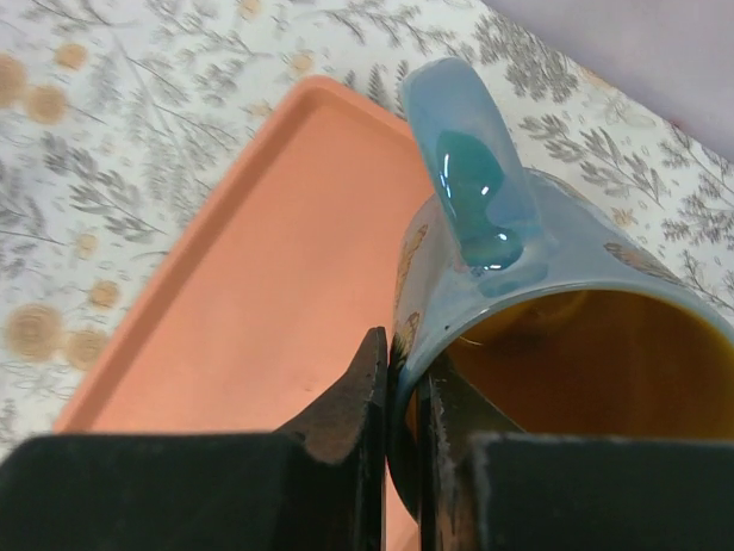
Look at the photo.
Q1. If a grayscale depth render shows close things white and distant things black, which would be whiter, the mug or the handle?
A1. The handle.

Q2. For an observer opposite the camera and looking at it, does the handle appear to the left of the mug?
A2. No.

Q3. Lowering the maximum range of a depth filter until one of the handle or the mug is dropped, which goes first?
A3. The mug.

Q4. Would shifting the mug a little to the right in the picture bring it closer to the handle there?
A4. No.

